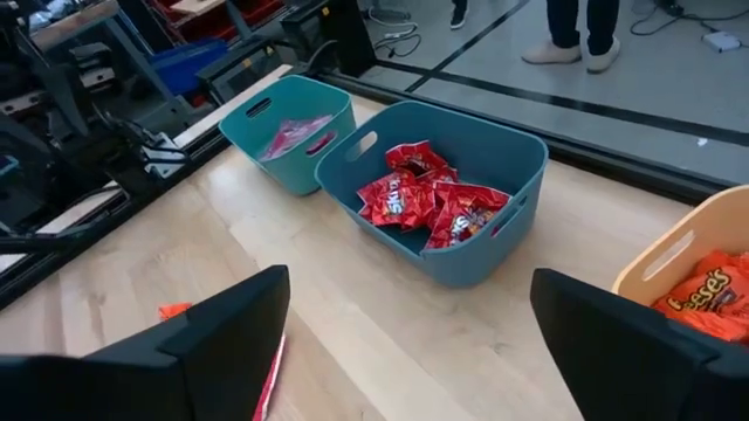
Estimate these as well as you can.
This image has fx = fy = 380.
Euclidean distance to the red candy packet at x=412, y=157 from fingertips:
0.314 m
sideways move to the yellow bin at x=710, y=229:
right 0.205 m
depth at the yellow bin:
0.241 m
